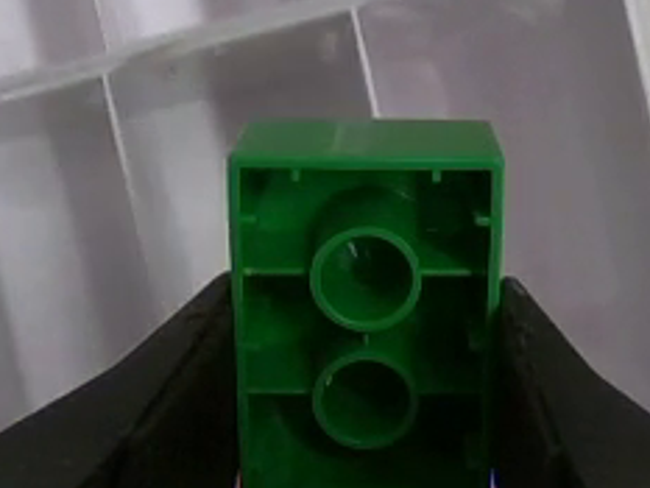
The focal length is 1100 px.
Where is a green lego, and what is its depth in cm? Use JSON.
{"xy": [364, 221], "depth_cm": 12.7}
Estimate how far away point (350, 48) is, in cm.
22.0
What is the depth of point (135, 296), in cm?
31.2
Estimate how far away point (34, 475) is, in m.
0.082
